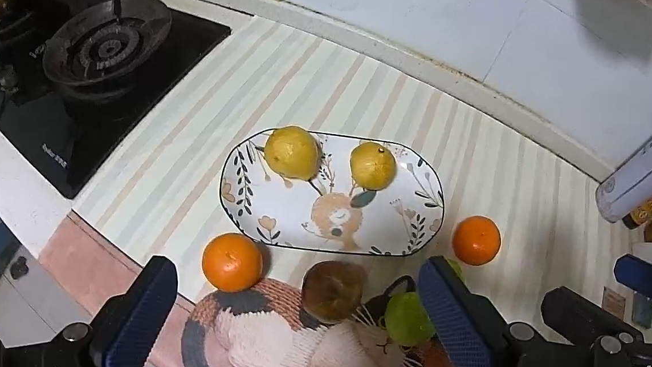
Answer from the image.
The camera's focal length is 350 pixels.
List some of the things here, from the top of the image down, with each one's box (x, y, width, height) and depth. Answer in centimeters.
yellow lemon: [264, 126, 56, 54], 39.9 cm
white patterned plate: [219, 130, 224, 126], 42.4 cm
yellow lemon: [349, 142, 48, 49], 40.4 cm
orange fruit: [452, 216, 49, 50], 37.5 cm
orange fruit: [202, 233, 61, 59], 34.5 cm
brown round fruit: [302, 261, 64, 63], 32.7 cm
green fruit: [384, 292, 51, 55], 32.0 cm

